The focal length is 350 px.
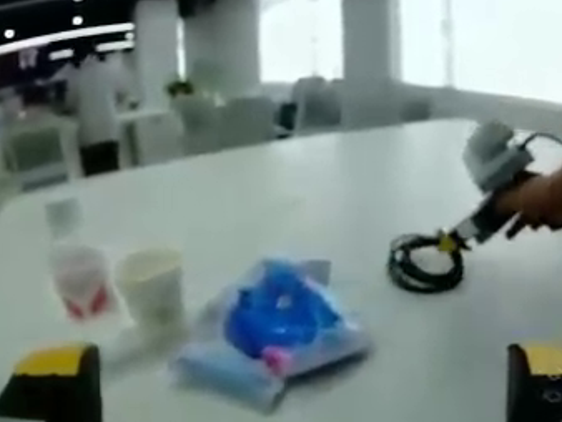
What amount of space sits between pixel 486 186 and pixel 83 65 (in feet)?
9.340

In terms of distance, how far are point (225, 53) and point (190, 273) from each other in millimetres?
5620

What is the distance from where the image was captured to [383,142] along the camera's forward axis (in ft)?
4.369

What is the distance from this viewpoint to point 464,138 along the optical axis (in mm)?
1398

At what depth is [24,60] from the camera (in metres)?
2.317

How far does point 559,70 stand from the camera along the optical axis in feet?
5.481

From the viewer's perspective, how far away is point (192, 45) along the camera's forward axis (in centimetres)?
559.8

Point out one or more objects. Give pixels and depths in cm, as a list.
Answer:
- blue plastic packet (270, 326): 34.3 cm
- small bottle (65, 216): 27.4 cm

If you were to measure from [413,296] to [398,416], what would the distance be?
0.186 m

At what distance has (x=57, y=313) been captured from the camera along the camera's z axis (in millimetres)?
395

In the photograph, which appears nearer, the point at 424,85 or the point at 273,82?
the point at 424,85

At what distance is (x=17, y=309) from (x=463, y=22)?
3007mm

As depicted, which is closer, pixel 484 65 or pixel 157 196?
pixel 157 196

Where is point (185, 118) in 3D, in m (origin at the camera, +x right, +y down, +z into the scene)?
(-0.768, -0.730, 2.686)

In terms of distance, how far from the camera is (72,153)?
2.285 m

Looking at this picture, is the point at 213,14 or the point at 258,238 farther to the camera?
the point at 213,14

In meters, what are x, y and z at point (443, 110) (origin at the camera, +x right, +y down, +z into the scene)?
(1.322, -0.824, 2.598)

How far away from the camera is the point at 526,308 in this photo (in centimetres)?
35.1
